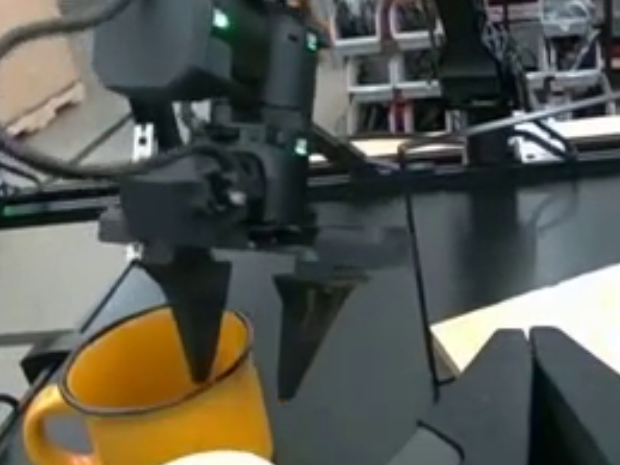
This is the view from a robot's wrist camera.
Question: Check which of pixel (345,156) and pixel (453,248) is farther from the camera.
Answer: Pixel (345,156)

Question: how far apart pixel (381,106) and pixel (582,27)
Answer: ~62.1 centimetres

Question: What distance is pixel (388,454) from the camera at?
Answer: ~49.2 centimetres

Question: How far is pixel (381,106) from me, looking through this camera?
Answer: ~227.6 centimetres

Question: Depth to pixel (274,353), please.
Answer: ~61.9 centimetres

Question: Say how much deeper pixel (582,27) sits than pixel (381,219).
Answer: ~119.0 centimetres

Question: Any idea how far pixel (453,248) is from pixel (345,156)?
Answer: ~18.8 centimetres

